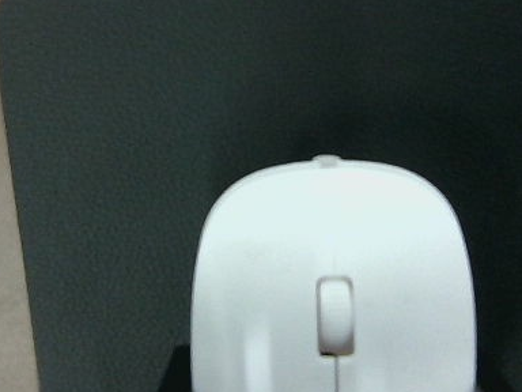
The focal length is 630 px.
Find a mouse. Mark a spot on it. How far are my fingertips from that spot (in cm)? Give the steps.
Where the fingertips would meet: pixel (325, 374), depth ≈ 16.0 cm
Mouse: pixel (335, 304), depth ≈ 12.5 cm
Ahead = object depth − fingertip depth = 12.5 − 16.0 = -3.5 cm
Right of the fingertips ≈ -0.1 cm
Down from the fingertips ≈ -2.7 cm
Distance = √(ahead² + right² + down²) = √((-3.5)² + (-0.1)² + (-2.7)²) = 4.4 cm
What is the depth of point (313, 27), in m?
0.151
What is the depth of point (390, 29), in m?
0.151
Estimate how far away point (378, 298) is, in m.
0.125
